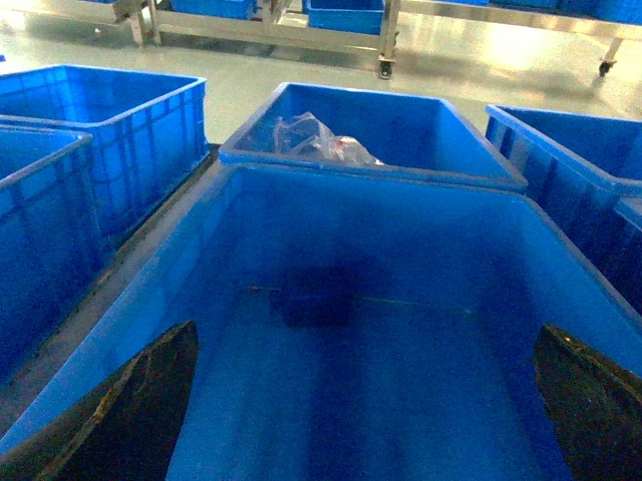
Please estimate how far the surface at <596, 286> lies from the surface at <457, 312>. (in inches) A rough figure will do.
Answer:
approx 8 inches
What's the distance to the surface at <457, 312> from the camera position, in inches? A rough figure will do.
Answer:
About 19 inches from the camera.
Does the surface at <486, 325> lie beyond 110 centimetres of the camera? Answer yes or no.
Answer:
no
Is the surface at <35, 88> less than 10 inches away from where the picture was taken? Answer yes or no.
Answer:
no
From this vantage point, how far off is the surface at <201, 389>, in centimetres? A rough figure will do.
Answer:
That's 37 centimetres.
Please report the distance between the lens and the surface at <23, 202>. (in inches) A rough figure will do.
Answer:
Approximately 14 inches.
